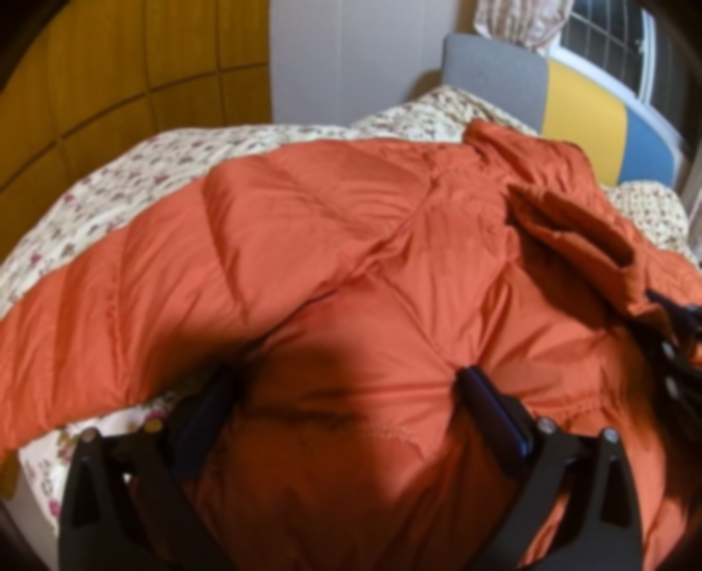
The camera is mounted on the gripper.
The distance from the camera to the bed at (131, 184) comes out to 29 cm.
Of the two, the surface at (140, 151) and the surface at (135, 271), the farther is the surface at (140, 151).
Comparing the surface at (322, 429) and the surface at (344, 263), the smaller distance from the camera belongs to the surface at (322, 429).
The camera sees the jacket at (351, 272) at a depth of 12 cm.
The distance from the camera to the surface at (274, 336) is 10 cm.
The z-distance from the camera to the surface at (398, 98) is 105 cm.
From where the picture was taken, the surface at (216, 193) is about 15 cm away.
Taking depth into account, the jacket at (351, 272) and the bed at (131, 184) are 41 cm apart.
